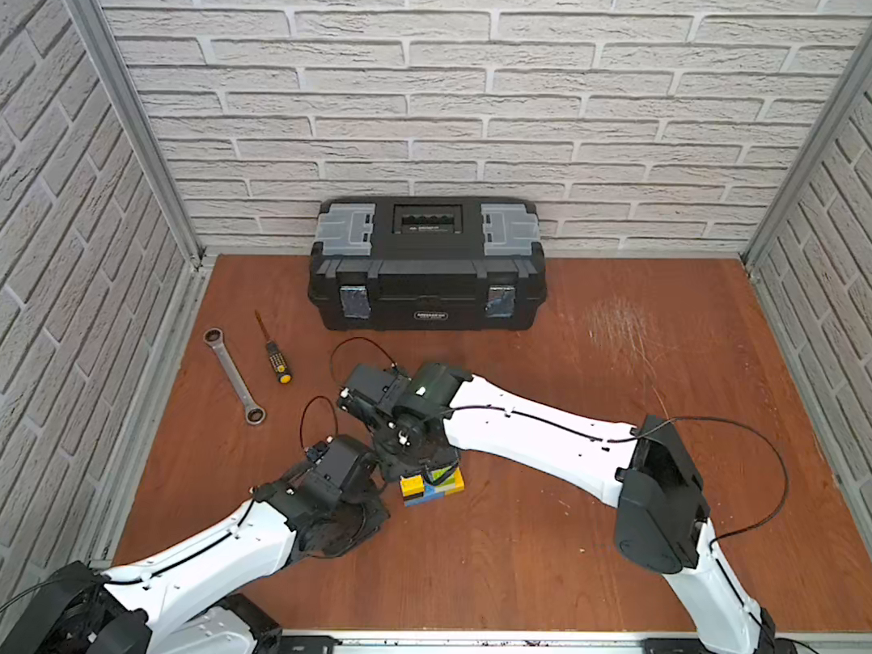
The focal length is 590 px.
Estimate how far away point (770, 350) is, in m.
1.085
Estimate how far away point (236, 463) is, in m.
0.935
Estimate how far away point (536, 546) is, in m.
0.859
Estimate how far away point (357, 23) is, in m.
0.904
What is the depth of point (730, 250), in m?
1.253
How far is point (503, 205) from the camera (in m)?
1.058
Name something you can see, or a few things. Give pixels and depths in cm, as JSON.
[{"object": "silver combination wrench", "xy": [253, 414], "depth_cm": 98.6}, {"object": "black plastic toolbox", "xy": [378, 263], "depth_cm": 97.0}, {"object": "yellow black screwdriver", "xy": [277, 362], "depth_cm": 102.5}]
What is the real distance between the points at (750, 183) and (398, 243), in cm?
69.6
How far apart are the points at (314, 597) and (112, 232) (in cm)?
66.7
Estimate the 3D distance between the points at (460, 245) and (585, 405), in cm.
34.8
